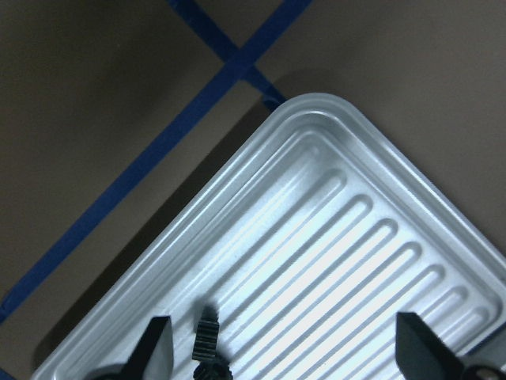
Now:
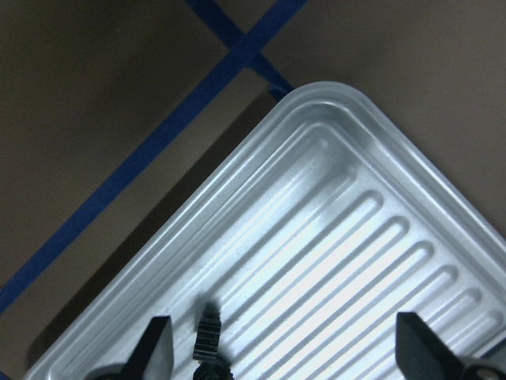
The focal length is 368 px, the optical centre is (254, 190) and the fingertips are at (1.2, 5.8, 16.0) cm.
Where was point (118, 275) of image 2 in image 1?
[120, 280]
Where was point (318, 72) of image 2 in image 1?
[309, 83]
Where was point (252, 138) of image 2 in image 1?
[248, 146]
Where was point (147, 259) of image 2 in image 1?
[148, 263]
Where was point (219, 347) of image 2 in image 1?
[217, 346]
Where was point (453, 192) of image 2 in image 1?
[438, 196]
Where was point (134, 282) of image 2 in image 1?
[135, 285]
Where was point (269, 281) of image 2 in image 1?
[266, 282]
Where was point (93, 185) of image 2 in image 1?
[96, 193]
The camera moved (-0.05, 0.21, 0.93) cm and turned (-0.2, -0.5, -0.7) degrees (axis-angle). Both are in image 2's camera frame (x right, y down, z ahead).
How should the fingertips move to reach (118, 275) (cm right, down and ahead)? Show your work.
Match in image 1: (120, 280)
Lens distortion: small
Without the rotation = (120, 280) rotated by (0.2, 0.5, 0.7) degrees = (123, 277)
Disparity in x = 123 - 118 = 5 px, too small to triangulate
Depth by eye ≈ 19.7 cm
Right of the camera = (x - centre x) × depth / focal length = (118 - 254) × 19.7 / 368 = -7.3 cm
Down from the camera = (y - centre y) × depth / focal length = (275 - 190) × 19.7 / 368 = 4.6 cm
Offset = (right, down, depth) - fingertips = (-7.3, 4.6, 19.7) - (1.2, 5.8, 16.0) = (-8.5, -1.2, 3.7) cm
Between the fingers? no
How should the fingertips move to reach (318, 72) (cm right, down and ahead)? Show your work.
Match in image 1: (309, 83)
Lens distortion: small
Without the rotation = (309, 83) rotated by (0.2, 0.5, 0.7) degrees = (314, 82)
Disparity in y = 82 - 72 = 10 px
Pixels from centre = 82 - 190 = -108 px
Depth = (focal length × move down - pixels from centre × move ahead) / disparity = (368 × 0.21 - (-108) × 0.93) / 10 = (77.28 - (-100.44)) / 10 = 177.72 / 10 = 17.8 cm
Right of the camera = (x - centre x) × depth / focal length = (318 - 254) × 17.8 / 368 = 3.1 cm
Down from the camera = (y - centre y) × depth / focal length = (72 - 190) × 17.8 / 368 = -5.7 cm
Offset = (right, down, depth) - fingertips = (3.1, -5.7, 17.8) - (1.2, 5.8, 16.0) = (1.9, -11.5, 1.8) cm
Between the fingers? no
